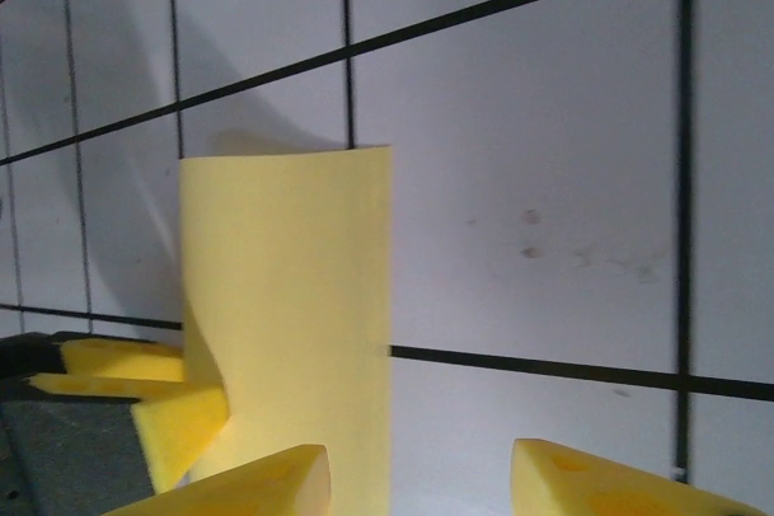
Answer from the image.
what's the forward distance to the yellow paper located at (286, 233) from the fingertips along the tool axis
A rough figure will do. Approx. 110 mm.
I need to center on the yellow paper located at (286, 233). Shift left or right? Left.
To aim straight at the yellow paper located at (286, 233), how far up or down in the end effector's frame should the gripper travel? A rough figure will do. 5 mm up.
